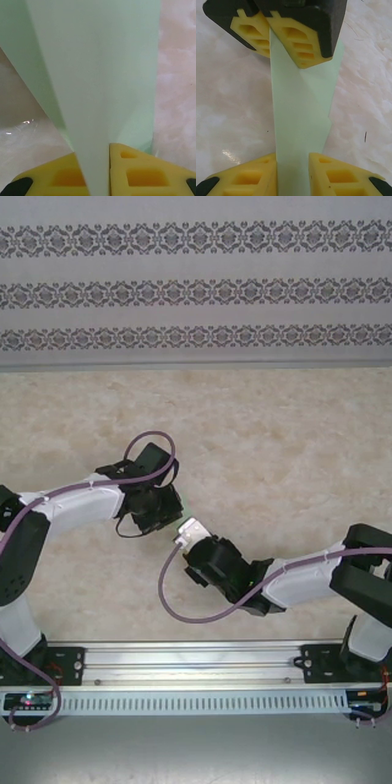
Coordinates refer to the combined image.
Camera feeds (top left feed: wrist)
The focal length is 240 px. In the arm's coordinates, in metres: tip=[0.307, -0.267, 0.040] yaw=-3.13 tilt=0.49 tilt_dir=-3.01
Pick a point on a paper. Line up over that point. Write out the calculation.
Paper: pixel (100, 43)
Spot straight below the gripper: (87, 122)
Gap right in the image ≈ 0.007 m
Gap up in the image ≈ 0.039 m
Image right, in the arm's axes = (cos(yaw), sin(yaw)) = (cos(-3.13), sin(-3.13)) = (-1.000, -0.012)
Image up, in the arm's axes = (-sin(yaw), cos(yaw)) = (0.012, -1.000)
Move = gap right · image right + gap up · image up = 0.007 · (-1.000, -0.012) + 0.039 · (0.012, -1.000) = (-0.007, -0.039) m
New position = tip + move = (0.307, -0.267) + (-0.007, -0.039) = (0.300, -0.306) m
Distance to move = √((-0.007)² + (-0.039)²) = 0.040 m
Already lined up (within 0.02 m)? 0.040 ≥ 0.02, so no
